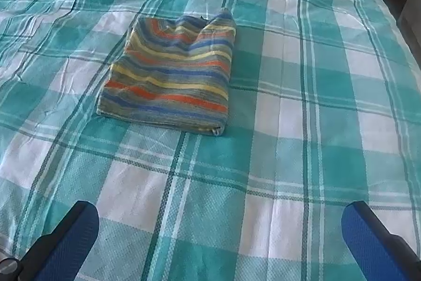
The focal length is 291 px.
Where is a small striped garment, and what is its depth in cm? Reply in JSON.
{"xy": [175, 75], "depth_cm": 43.7}
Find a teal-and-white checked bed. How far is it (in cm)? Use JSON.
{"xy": [262, 197], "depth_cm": 34.4}
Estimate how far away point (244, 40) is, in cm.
53.1
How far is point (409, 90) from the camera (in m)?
0.484
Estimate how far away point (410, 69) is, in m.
0.534
